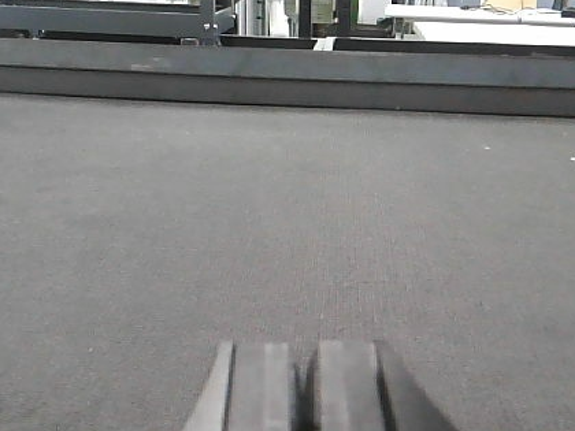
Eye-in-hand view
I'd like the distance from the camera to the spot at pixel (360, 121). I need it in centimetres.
That's 91.3 cm.
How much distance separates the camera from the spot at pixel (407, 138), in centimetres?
I'd estimate 83.0 cm.
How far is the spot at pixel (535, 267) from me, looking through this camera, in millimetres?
About 506 mm from the camera.
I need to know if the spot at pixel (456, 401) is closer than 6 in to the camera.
nope
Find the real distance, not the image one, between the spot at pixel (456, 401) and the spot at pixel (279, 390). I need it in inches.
Roughly 11.2 in in a straight line.
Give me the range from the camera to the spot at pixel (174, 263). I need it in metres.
0.502 m.
